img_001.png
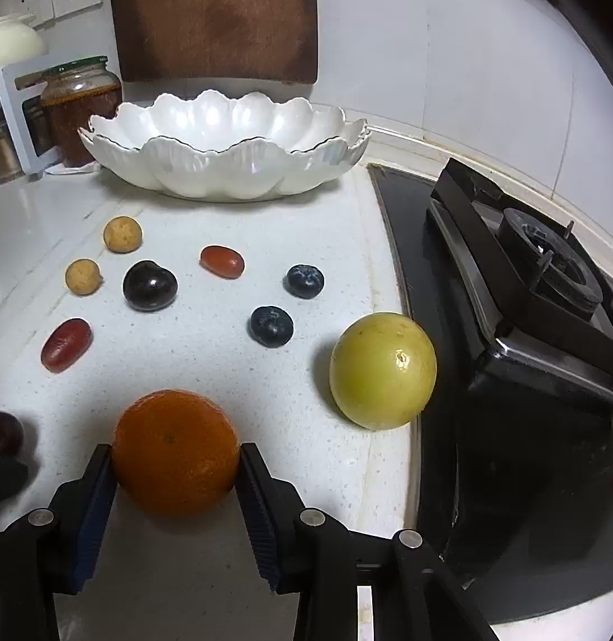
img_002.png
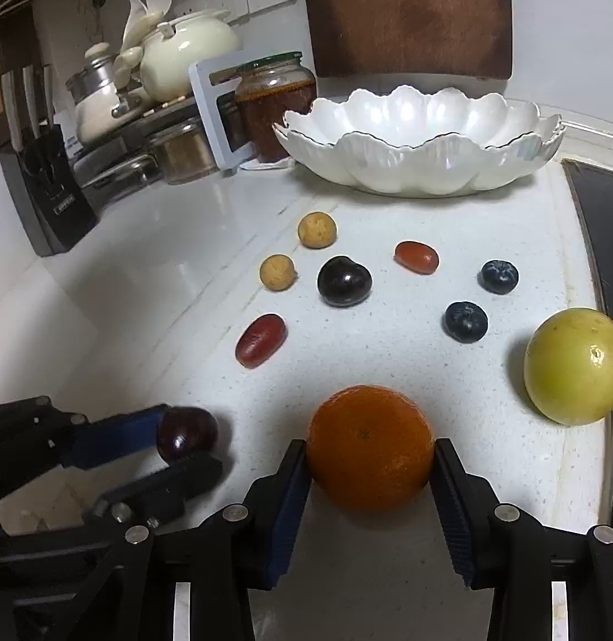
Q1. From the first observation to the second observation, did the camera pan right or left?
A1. left

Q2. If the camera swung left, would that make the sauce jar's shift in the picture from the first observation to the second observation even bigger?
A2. yes

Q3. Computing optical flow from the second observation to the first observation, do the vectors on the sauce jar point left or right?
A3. left

